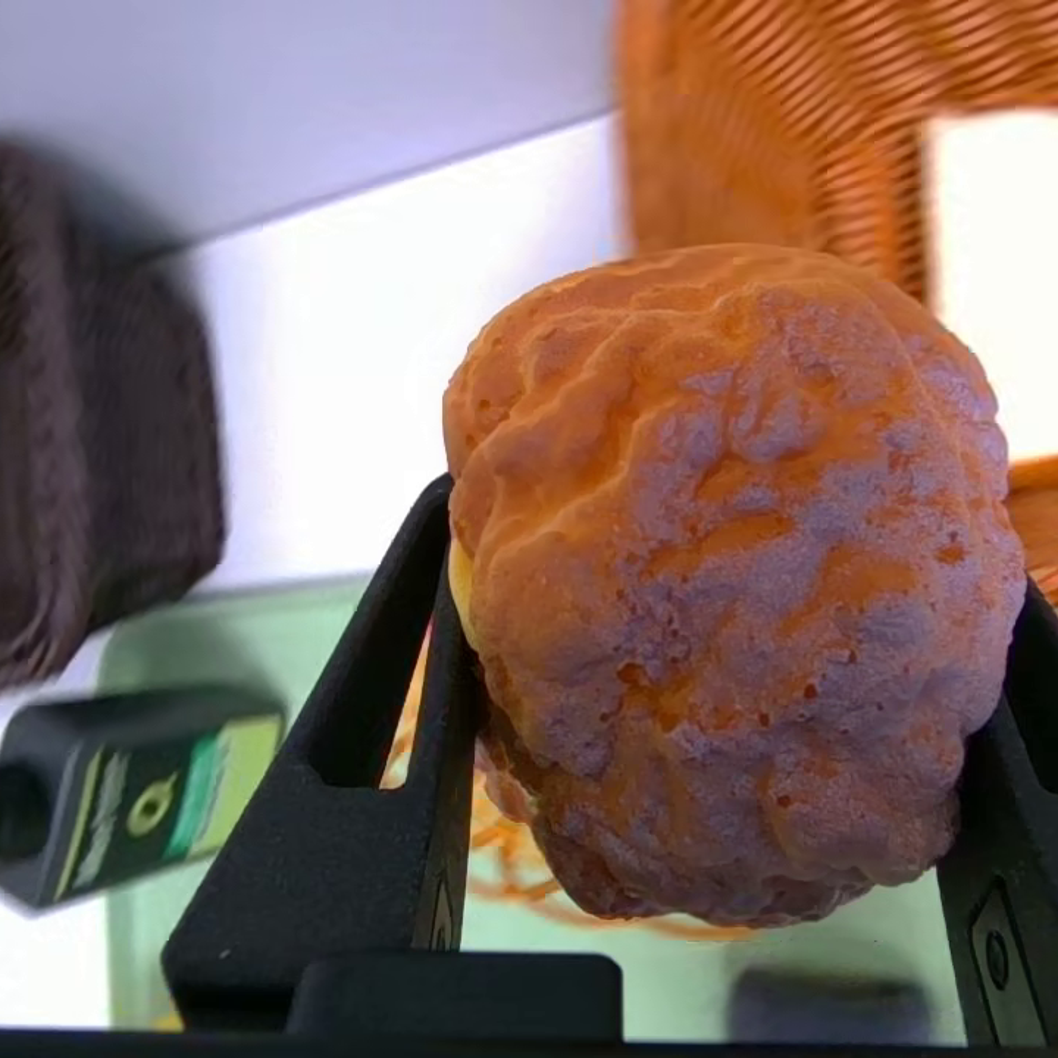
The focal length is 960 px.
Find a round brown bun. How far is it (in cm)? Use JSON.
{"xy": [739, 553], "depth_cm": 8.0}
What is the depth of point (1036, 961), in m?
0.076
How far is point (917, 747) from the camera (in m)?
0.084
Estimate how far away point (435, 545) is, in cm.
12.0
